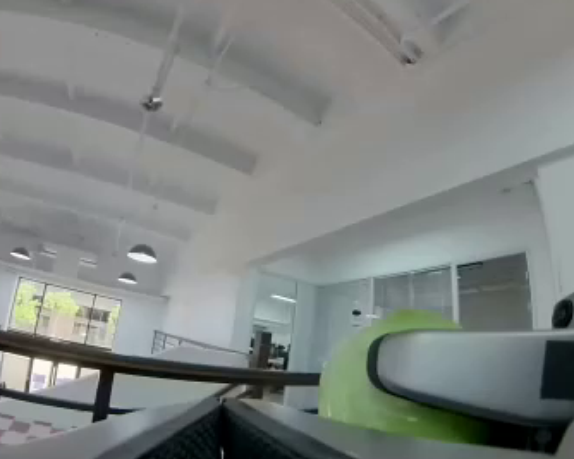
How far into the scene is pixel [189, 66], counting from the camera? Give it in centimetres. That's 239.1 centimetres.
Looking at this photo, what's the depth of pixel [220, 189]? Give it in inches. Roughly 174.6 inches.
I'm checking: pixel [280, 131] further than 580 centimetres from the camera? No.
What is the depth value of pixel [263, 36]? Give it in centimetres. Somewhere near 216.0 centimetres.
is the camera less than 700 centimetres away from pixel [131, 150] Yes.
